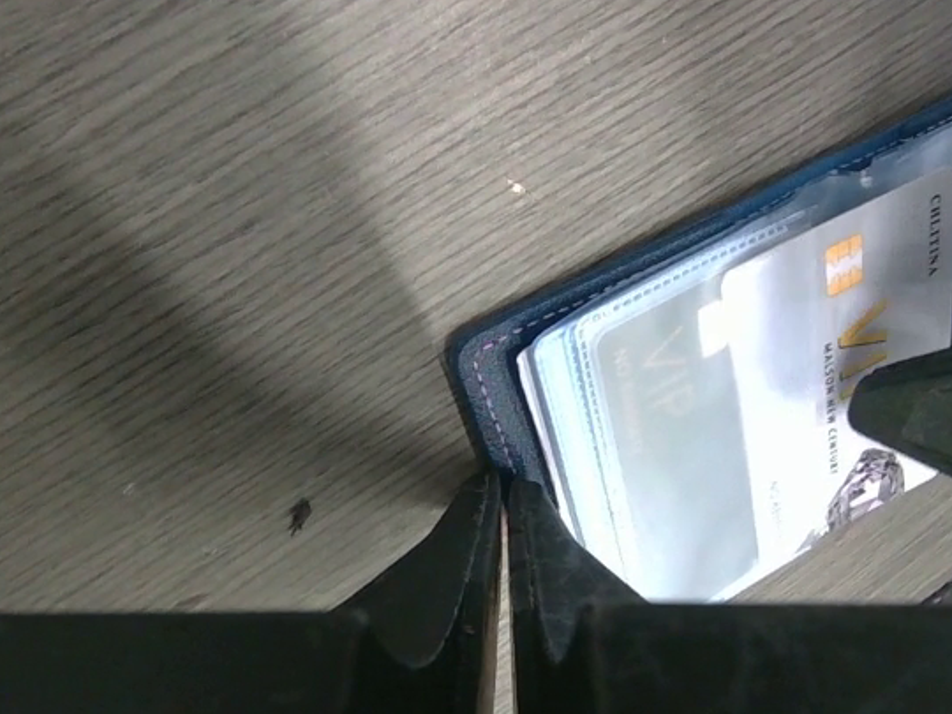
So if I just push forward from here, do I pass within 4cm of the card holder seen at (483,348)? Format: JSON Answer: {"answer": true}
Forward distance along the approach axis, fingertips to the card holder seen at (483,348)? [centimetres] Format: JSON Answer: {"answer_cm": 1.0}
